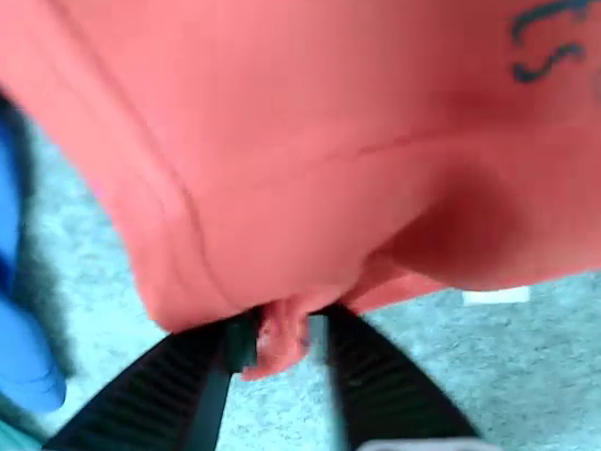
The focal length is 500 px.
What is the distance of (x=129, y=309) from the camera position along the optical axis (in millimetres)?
131

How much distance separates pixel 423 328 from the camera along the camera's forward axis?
5.97 inches

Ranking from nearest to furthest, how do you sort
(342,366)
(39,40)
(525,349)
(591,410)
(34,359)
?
(39,40)
(342,366)
(34,359)
(525,349)
(591,410)

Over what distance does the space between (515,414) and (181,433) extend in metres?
0.155

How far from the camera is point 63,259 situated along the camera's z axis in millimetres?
118

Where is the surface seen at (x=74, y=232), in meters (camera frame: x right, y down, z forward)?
(-0.052, 0.002, 0.112)

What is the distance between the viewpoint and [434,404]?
8.8cm

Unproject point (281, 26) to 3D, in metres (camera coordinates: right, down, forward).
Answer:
(-0.003, -0.032, 0.082)

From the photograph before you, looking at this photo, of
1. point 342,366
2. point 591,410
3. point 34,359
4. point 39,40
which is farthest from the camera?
point 591,410

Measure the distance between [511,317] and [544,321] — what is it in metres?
0.012

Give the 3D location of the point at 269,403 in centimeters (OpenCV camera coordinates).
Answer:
(-1.0, 6.0, 16.9)

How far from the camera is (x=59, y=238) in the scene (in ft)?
0.371

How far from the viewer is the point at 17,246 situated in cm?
11.1

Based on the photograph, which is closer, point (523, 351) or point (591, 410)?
point (523, 351)

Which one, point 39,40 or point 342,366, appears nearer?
point 39,40

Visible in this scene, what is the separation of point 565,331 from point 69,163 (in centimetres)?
14.9

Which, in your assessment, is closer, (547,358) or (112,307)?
(112,307)

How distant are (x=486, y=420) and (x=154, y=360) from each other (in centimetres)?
14.6

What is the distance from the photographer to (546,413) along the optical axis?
0.195 metres

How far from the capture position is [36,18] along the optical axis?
0.245 feet

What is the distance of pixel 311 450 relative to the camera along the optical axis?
193mm

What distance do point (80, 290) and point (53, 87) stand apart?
0.061 meters

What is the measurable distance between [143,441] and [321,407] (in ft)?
0.342
